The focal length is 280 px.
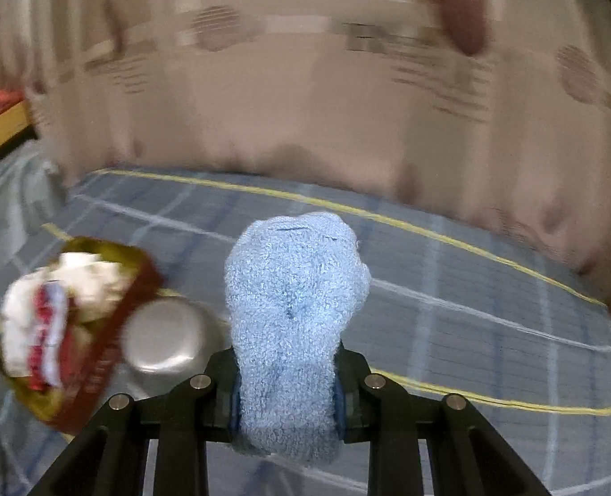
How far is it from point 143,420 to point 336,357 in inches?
2.69

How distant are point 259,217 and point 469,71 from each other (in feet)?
1.167

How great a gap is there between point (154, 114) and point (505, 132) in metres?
0.582

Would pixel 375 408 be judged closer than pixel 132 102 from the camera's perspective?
Yes

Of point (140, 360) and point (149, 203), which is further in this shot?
point (149, 203)

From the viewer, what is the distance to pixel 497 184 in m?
0.326

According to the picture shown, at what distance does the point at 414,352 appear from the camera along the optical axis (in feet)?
0.830

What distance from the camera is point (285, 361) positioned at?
0.086 metres

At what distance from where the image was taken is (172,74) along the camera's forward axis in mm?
343

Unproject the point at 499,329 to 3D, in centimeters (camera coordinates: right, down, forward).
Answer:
(24.2, 9.7, 26.7)

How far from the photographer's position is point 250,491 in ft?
0.495

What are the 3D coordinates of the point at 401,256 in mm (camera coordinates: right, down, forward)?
(127, 10, 349)

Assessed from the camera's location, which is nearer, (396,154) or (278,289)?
(278,289)

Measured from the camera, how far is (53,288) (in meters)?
0.181

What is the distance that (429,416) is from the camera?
0.216 ft

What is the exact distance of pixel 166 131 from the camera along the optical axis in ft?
1.459

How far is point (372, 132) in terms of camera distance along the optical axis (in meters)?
0.350

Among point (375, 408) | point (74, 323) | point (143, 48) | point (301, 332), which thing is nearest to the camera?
point (375, 408)

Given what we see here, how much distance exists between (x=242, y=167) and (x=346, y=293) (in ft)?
1.298

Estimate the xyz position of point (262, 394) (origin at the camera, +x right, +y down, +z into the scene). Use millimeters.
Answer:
(-13, 46, 77)

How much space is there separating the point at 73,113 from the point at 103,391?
62.0cm

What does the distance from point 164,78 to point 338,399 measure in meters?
0.495

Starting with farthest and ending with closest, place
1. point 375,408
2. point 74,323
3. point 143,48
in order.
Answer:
point 143,48 → point 74,323 → point 375,408
